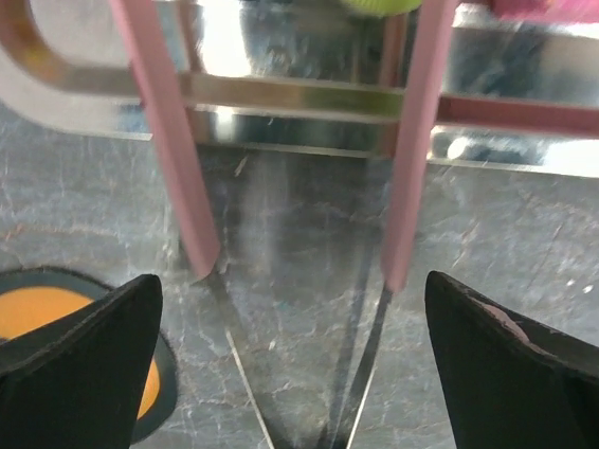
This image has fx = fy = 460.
To line the gripper up with the orange coaster near <26, 298>, it needs to move 101 millimeters to the left.
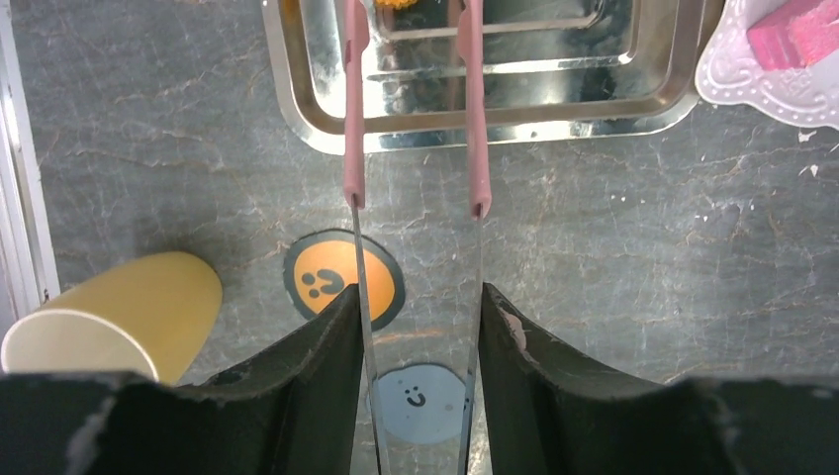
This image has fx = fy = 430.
To line the gripper up with the metal tray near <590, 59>, it needs to move 102 millimeters to the right.
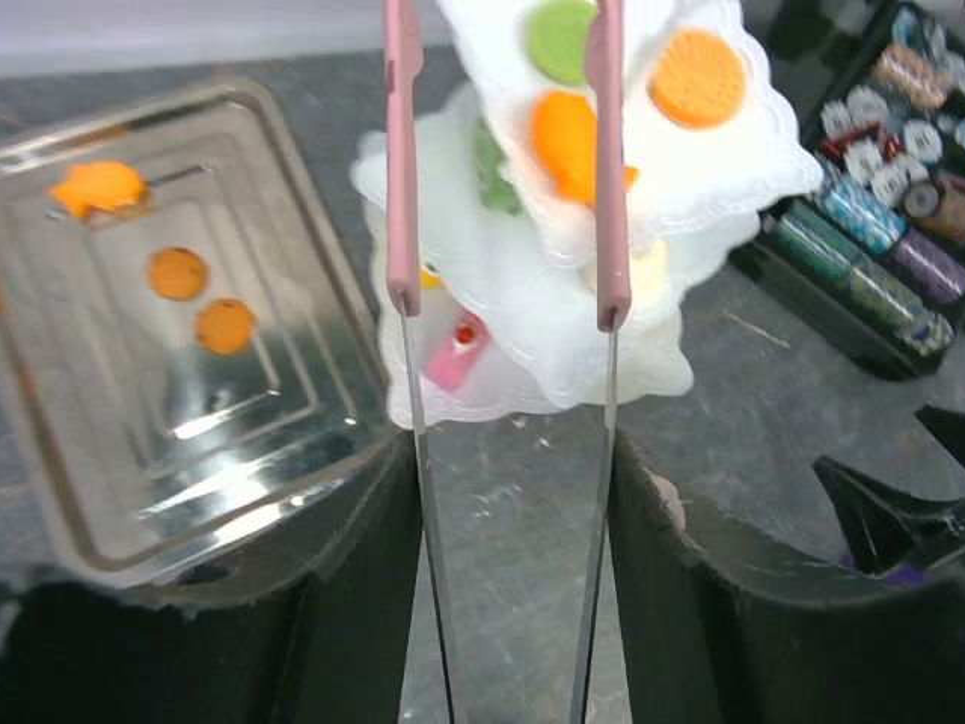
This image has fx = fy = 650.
To line the gripper up with the round orange cookie near <226, 320>, it needs to move 222 millimeters to the left.
